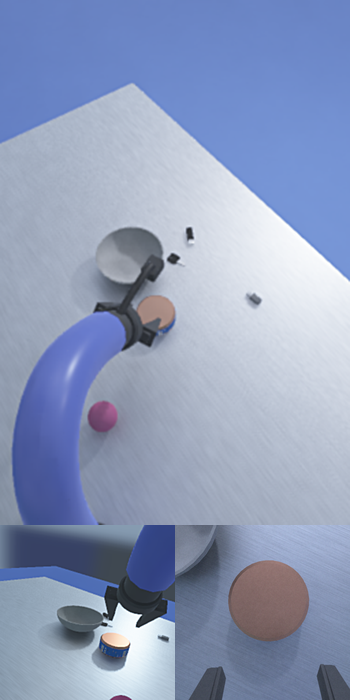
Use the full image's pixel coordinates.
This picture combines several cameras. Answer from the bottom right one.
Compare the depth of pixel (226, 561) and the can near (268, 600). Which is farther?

pixel (226, 561)

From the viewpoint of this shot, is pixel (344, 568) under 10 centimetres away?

No

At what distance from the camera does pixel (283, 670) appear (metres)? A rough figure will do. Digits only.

0.21

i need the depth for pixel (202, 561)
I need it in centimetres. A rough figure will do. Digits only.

22

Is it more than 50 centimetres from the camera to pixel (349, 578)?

No

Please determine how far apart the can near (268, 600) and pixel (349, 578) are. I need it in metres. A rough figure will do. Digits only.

0.11

